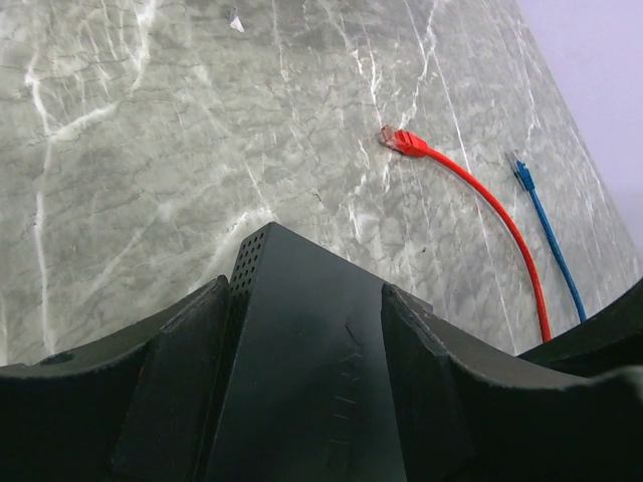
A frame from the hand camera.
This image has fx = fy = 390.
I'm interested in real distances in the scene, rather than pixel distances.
How far is pixel [224, 332] located from pixel [447, 423]? Round it.

approx. 9 cm

How far is pixel [538, 362] located from pixel [622, 65]? Round it.

approx. 62 cm

How far is pixel [27, 240] located from pixel [196, 328]? Round it.

approx. 7 cm

depth check: pixel [447, 423] vs pixel [224, 332], which is farther

pixel [224, 332]

Compute the depth of pixel [622, 65] in camera coordinates. Round it.

approx. 58 cm

Guess how far pixel [103, 47] is from the lens. Round it.

approx. 16 cm

For this image, determine the depth of pixel [538, 362]. Round it.

approx. 18 cm

Let me know the depth of pixel [196, 328]. Round it.

approx. 11 cm

